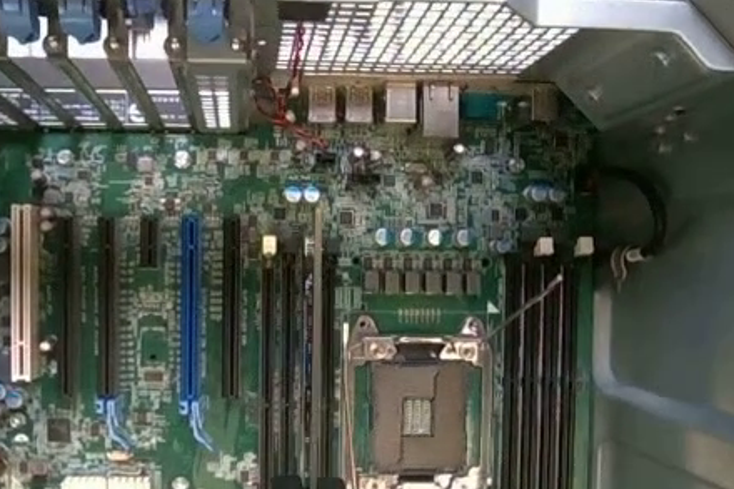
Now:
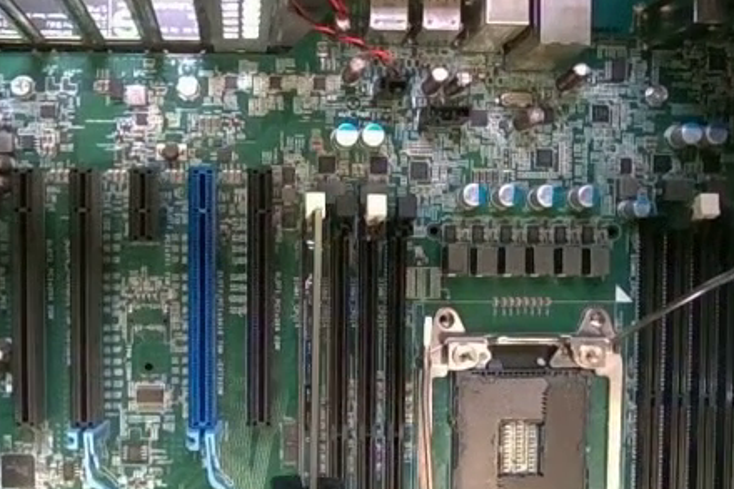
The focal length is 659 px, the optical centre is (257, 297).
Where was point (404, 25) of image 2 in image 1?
[332, 119]
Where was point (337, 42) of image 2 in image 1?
[287, 129]
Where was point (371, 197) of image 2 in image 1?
[309, 238]
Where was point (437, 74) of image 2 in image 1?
[357, 151]
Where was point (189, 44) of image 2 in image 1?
[182, 128]
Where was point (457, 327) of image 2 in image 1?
[372, 330]
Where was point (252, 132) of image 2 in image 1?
[228, 190]
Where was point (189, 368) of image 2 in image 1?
[181, 357]
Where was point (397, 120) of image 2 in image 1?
[330, 182]
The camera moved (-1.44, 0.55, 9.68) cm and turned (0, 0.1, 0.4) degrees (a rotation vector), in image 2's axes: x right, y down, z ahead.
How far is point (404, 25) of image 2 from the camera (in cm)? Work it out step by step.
Same point in image 1: (332, 119)
Lens distortion: small
Corrected for the turn = (332, 119) rotated by (0, -0.1, -0.4) degrees = (330, 119)
Shift in y = 119 - 25 = 94 px
Pixels from centre = 119 - 297 = -178 px
Depth = (focal length * move down - pixels from centre * move ahead) / shift = (659 * 0.55 - (-178) * 9.68) / 94 = (362.45 - (-1723.04)) / 94 = 2085.49 / 94 = 22.2 cm
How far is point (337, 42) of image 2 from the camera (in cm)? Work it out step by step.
Same point in image 1: (287, 129)
Lens distortion: small
Corrected for the turn = (287, 129) rotated by (0, -0.1, -0.4) degrees = (285, 129)
Shift in y = 129 - 42 = 87 px
Pixels from centre = 129 - 297 = -168 px
Depth = (focal length * move down - pixels from centre * move ahead) / shift = (659 * 0.55 - (-168) * 9.68) / 87 = (362.45 - (-1626.24)) / 87 = 1988.69 / 87 = 22.9 cm
